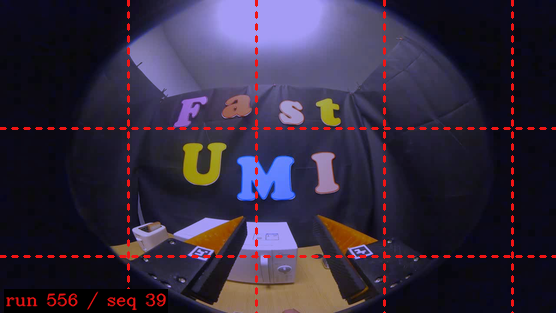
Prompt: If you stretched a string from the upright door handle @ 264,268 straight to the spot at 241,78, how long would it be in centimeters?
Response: 281.6 cm.

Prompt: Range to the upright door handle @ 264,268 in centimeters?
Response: 29.5 cm.

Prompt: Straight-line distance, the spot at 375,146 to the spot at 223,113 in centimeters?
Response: 107.7 cm.

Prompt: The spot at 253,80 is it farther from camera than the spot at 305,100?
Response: Yes.

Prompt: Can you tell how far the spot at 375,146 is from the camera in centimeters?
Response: 73.6 cm.

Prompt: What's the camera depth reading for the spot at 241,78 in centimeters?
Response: 207.9 cm.

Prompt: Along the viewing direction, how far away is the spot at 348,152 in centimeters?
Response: 88.9 cm.

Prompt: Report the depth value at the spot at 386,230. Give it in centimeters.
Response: 53.6 cm.

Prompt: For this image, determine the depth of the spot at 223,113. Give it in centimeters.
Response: 93.4 cm.

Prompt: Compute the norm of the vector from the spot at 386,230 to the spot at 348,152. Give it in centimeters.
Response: 63.5 cm.

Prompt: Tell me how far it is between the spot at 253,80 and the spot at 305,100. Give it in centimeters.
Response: 169.9 cm.

